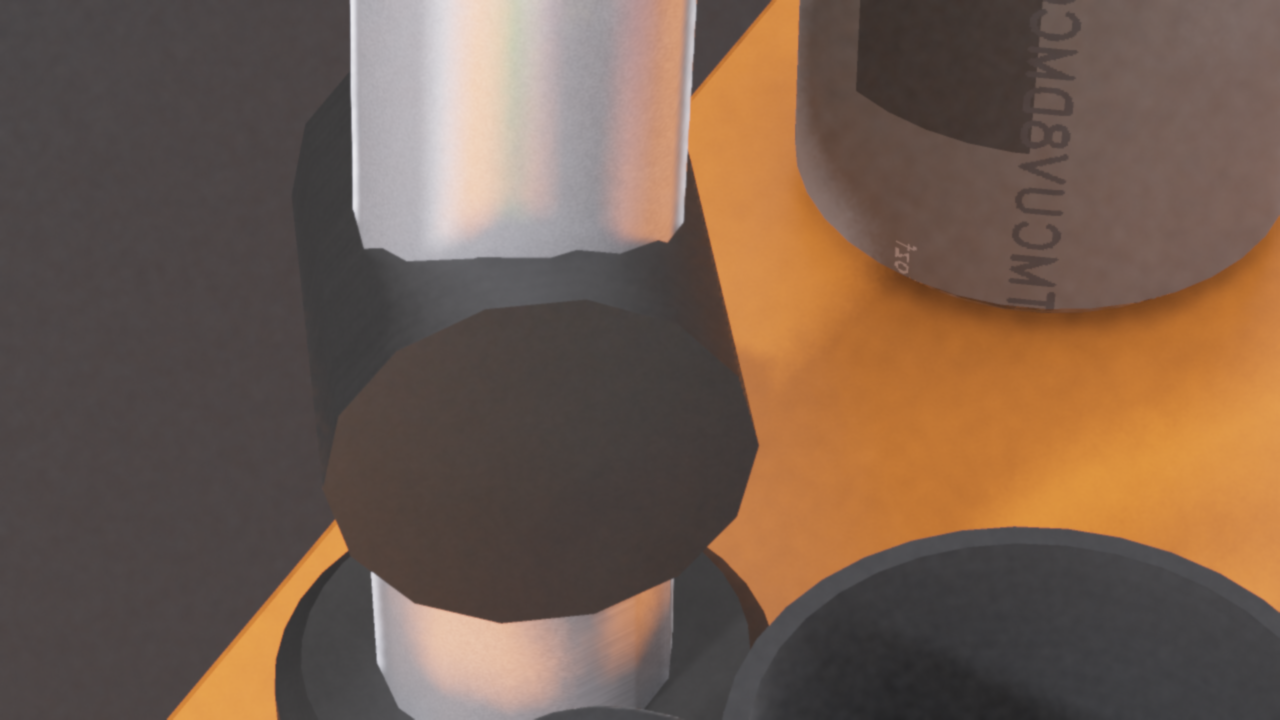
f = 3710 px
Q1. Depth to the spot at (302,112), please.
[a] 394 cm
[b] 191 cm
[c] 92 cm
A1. [c]

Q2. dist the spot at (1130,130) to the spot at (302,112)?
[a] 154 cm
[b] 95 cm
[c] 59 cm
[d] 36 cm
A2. [d]

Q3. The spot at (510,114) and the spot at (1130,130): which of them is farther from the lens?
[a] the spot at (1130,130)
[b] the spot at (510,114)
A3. [a]

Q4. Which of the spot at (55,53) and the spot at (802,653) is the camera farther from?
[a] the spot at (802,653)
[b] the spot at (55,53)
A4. [b]

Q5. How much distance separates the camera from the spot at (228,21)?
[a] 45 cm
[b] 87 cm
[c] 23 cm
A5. [b]

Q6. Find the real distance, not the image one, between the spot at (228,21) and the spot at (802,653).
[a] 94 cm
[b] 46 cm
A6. [b]

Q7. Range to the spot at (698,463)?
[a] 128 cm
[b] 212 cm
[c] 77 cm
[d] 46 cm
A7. [d]

